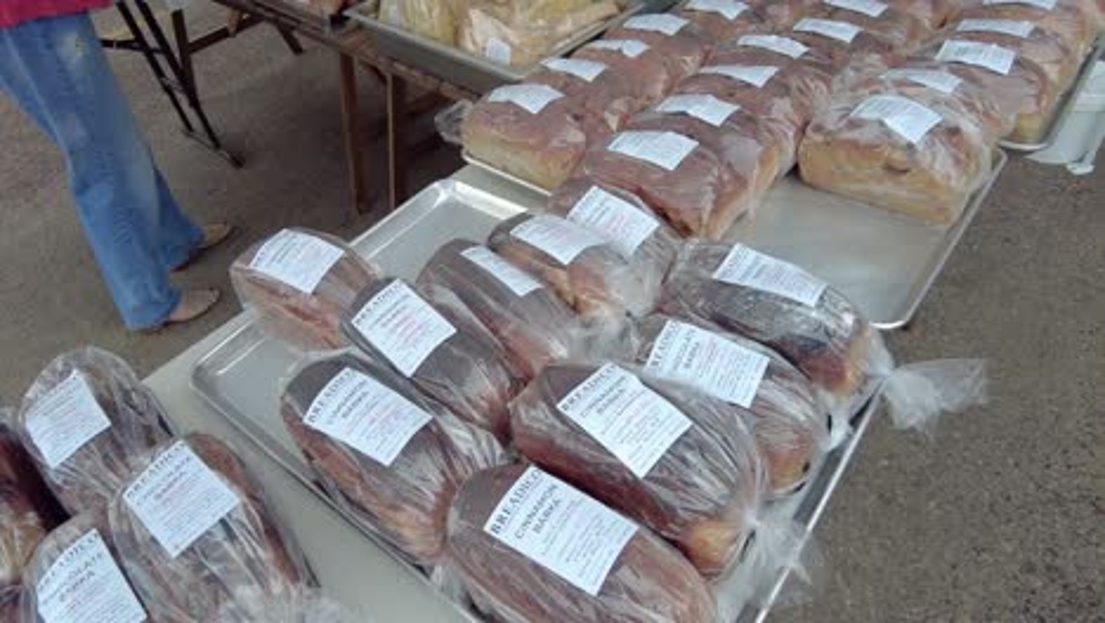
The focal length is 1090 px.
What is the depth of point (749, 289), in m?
0.920
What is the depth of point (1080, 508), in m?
1.634
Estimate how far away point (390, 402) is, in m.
0.810
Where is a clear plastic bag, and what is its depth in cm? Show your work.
Pixel: (648, 454)
Endpoints: (527, 388), (754, 515)
Apparent span = sqrt((754 - 527)**2 + (515 - 388)**2) = 260 px
Actual span ~ 18.5 cm
Depth = focal length * actual span / apparent span = 1090 * 18.5 / 260 = 77.6 cm
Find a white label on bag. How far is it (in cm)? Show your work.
Pixel: (560, 529)
Endpoints: (499, 501), (617, 558)
Apparent span = sqrt((617 - 499)**2 + (558 - 501)**2) = 131 px
Actual span ~ 8.9 cm
Depth = focal length * actual span / apparent span = 1090 * 8.9 / 131 = 74.1 cm
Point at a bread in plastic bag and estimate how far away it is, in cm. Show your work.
Pixel: (815, 333)
Endpoints: (676, 263), (962, 409)
Apparent span = sqrt((962 - 676)**2 + (409 - 263)**2) = 321 px
Actual span ~ 26.9 cm
Depth = focal length * actual span / apparent span = 1090 * 26.9 / 321 = 91.3 cm
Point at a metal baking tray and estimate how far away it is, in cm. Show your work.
Pixel: (829, 241)
Endpoints: (471, 175), (943, 260)
Apparent span = sqrt((943 - 471)**2 + (260 - 175)**2) = 480 px
Actual span ~ 49.1 cm
Depth = focal length * actual span / apparent span = 1090 * 49.1 / 480 = 111.5 cm
